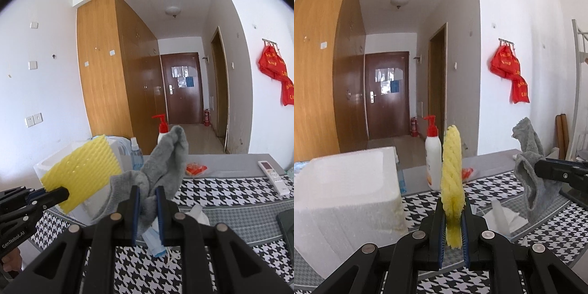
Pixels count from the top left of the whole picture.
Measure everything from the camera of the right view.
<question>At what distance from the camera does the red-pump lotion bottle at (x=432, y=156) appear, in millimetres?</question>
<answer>408 millimetres</answer>
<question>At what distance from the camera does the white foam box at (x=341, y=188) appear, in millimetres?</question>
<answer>278 millimetres</answer>
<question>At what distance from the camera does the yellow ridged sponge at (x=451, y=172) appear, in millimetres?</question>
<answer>104 millimetres</answer>
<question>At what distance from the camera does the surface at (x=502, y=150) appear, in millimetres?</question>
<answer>1691 millimetres</answer>
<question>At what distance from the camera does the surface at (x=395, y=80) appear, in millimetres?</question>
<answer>3464 millimetres</answer>
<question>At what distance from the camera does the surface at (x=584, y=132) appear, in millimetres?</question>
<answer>1264 millimetres</answer>
